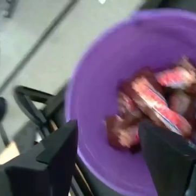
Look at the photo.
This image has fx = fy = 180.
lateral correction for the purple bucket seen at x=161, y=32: right
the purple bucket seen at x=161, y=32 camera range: 15.8 cm
